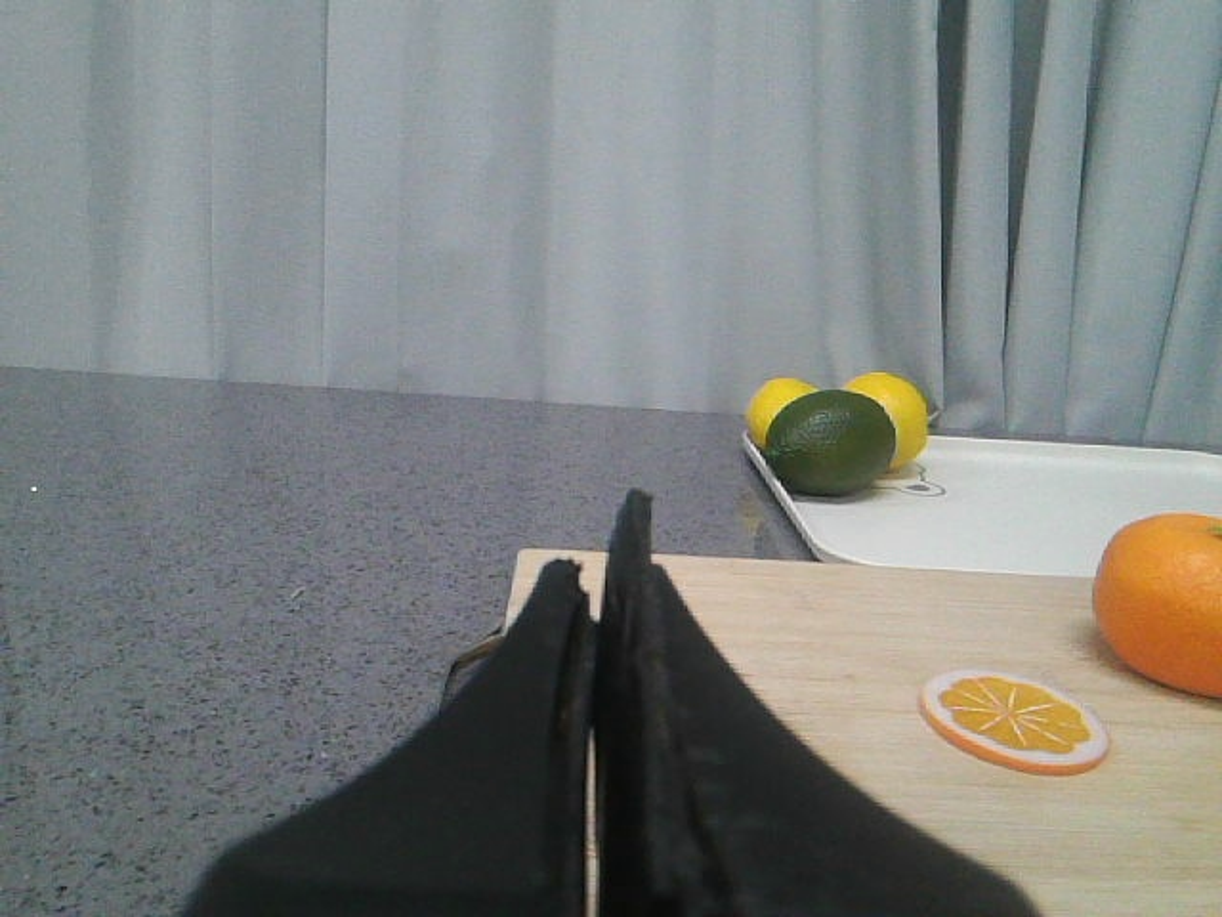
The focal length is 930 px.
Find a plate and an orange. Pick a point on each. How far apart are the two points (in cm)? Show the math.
Plate: pixel (978, 505), depth: about 59.5 cm
Orange: pixel (1159, 568), depth: about 34.2 cm
Offset across the image: about 3.3 cm
Depth offset = 59.5 - 34.2 = 25.3 cm
Distance = sqrt(offset across the image^2 + depth offset^2) = sqrt(3.3^2 + 25.3^2) = 25.5 cm
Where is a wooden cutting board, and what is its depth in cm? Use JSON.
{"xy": [837, 644], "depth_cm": 36.1}
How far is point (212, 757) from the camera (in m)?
0.291
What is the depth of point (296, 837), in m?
0.061
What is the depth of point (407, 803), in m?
0.066
